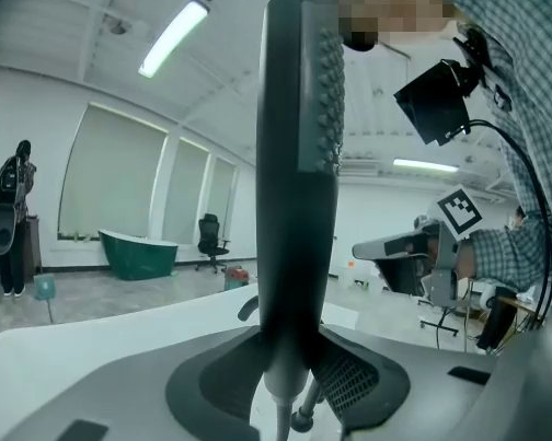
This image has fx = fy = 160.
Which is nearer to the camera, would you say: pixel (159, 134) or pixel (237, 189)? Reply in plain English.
That's pixel (159, 134).

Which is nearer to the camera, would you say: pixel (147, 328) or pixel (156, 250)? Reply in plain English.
That's pixel (147, 328).

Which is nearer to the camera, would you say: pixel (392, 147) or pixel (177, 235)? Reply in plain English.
That's pixel (392, 147).

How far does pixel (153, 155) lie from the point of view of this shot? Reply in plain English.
Close to 2.65 m.

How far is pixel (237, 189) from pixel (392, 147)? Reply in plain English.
That's roughly 3.68 m.

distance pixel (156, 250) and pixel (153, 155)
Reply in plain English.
About 1.78 m, straight-line.

